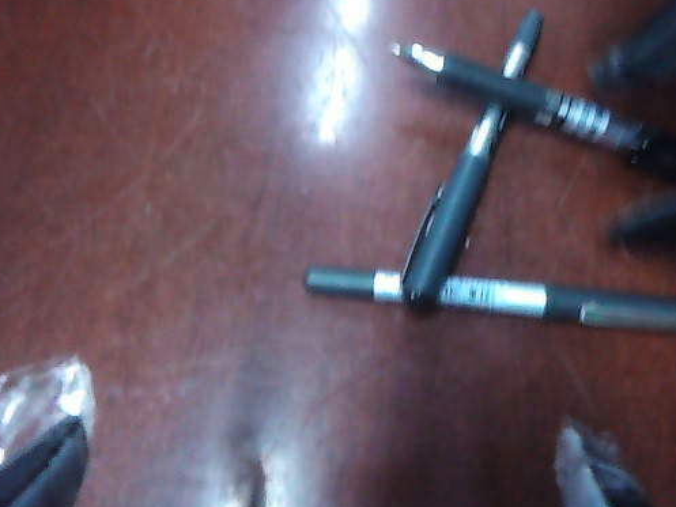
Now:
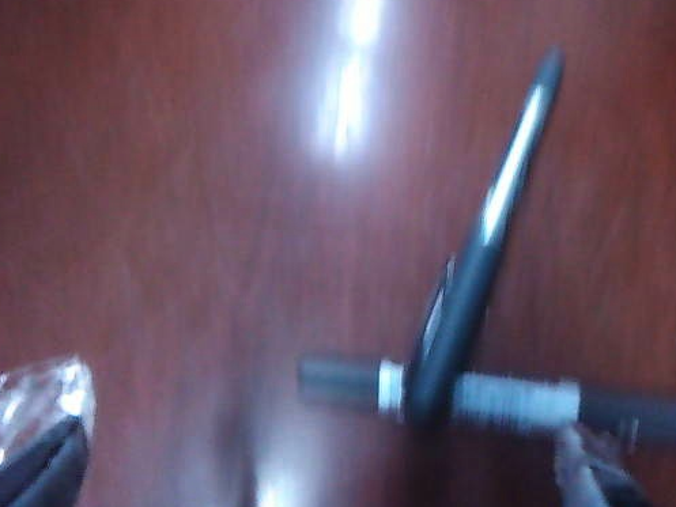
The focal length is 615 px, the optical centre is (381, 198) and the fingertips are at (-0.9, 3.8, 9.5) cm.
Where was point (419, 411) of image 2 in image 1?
[414, 290]
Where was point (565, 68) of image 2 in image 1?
[542, 27]
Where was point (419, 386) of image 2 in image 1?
[415, 273]
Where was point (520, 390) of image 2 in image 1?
[500, 284]
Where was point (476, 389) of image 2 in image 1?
[463, 284]
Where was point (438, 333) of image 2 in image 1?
[432, 235]
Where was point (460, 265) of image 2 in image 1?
[451, 182]
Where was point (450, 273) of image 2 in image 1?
[441, 193]
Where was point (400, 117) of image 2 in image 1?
[391, 78]
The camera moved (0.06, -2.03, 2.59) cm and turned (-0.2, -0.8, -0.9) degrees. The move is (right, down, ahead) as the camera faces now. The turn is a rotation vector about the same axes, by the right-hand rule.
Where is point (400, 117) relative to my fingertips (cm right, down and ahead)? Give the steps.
In image 1: (391, 78)
Lens distortion: small
Without the rotation = (391, 78) rotated by (0.2, 0.8, 0.9) degrees = (402, 76)
Parallax in y = 76 − 117 = -41 px
Pixels from centre = 76 − 198 = -122 px
Depth = (focal length × move down − pixels from centre × move ahead) ÷ parallax = (615 × (-2.03) − (-122) × 2.59) ÷ (-41) = (-1248.45 − (-315.98)) ÷ (-41) = -932.47 ÷ (-41) = 22.7 cm
Right of the camera = (x − centre x) × depth ÷ focal length = (400 − 381) × 22.7 ÷ 615 = 0.7 cm
Down from the camera = (y − centre y) × depth ÷ focal length = (117 − 198) × 22.7 ÷ 615 = -3.0 cm
From the fingertips = (right, down, depth) − fingertips = (0.7, -3.0, 22.7) − (-0.9, 3.8, 9.5) = (1.6, -6.8, 13.2) cm
Between the fingers? no
